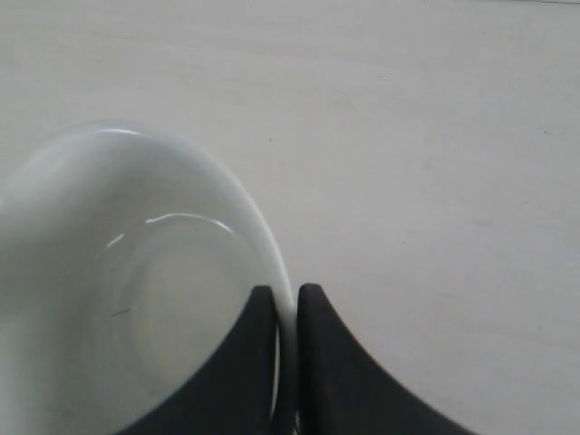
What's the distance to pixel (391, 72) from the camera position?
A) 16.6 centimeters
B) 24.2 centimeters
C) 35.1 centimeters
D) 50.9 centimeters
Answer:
C) 35.1 centimeters
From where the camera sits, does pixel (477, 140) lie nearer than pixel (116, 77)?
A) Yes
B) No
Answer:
A) Yes
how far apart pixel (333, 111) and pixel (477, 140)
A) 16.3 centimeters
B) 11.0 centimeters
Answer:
B) 11.0 centimeters
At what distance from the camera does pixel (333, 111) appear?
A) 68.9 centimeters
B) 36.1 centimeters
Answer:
B) 36.1 centimeters
